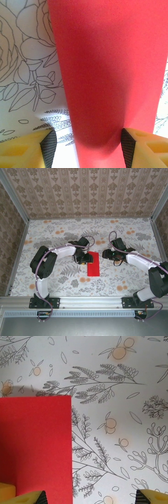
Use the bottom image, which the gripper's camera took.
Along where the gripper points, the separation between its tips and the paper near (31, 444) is 8.7 centimeters.
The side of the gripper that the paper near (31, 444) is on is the left.
